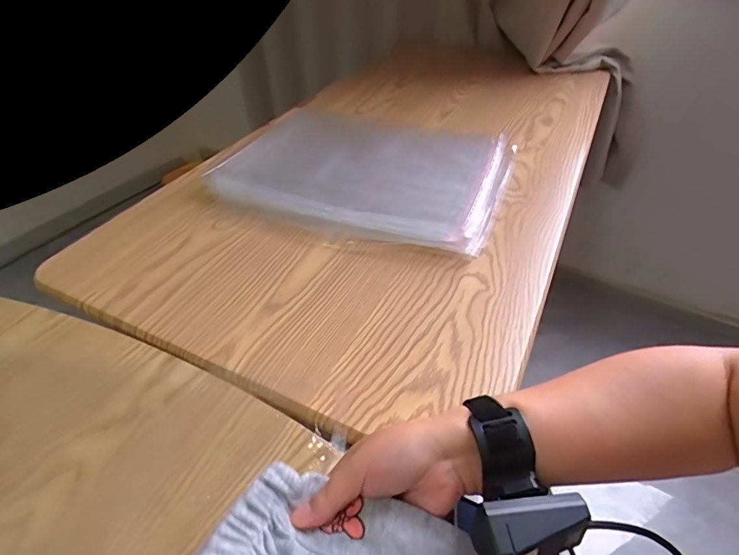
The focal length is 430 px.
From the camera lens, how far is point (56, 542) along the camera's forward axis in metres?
0.321

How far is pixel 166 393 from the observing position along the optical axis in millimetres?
417

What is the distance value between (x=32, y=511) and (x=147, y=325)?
0.192 meters

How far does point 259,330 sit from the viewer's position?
46.4 centimetres

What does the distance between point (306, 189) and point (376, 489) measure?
46.7 centimetres

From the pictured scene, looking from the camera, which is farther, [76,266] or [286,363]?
[76,266]

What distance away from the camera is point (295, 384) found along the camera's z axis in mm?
413

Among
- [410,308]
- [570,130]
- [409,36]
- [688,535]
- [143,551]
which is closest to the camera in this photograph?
[143,551]

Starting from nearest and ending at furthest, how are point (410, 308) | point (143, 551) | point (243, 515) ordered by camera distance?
point (243, 515) < point (143, 551) < point (410, 308)

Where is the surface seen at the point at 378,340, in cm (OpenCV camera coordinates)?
(1.0, 6.6, 45.2)

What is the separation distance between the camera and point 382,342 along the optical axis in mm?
449

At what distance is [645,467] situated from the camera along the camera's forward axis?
29.4 centimetres

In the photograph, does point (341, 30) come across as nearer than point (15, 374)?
No

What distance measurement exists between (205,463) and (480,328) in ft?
0.960

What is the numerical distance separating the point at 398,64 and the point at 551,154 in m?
0.777

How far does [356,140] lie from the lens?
0.773 meters

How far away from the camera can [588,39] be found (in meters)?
1.001

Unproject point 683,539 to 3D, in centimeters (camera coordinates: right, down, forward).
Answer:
(70.2, 58.6, 96.5)

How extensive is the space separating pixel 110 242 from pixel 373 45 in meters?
1.060

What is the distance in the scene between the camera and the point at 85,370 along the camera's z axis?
440mm

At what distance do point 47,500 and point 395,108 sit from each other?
2.644ft

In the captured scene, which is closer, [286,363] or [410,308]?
[286,363]

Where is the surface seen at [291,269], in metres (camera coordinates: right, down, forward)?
(-0.097, -0.010, 0.538)
